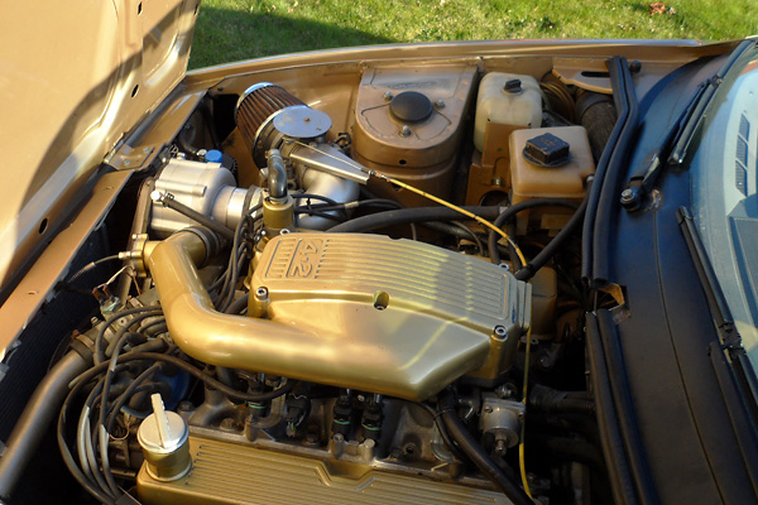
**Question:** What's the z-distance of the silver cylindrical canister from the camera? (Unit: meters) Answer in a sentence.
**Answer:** The depth is 1.21 metres.

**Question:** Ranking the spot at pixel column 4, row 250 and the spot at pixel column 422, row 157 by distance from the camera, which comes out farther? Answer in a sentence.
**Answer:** The spot at pixel column 422, row 157 sits farther back.

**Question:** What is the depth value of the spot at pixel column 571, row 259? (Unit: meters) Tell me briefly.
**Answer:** 1.54 metres or so.

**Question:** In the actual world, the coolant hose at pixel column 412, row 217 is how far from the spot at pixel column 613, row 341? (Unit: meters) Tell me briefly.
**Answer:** Around 0.42 metres.

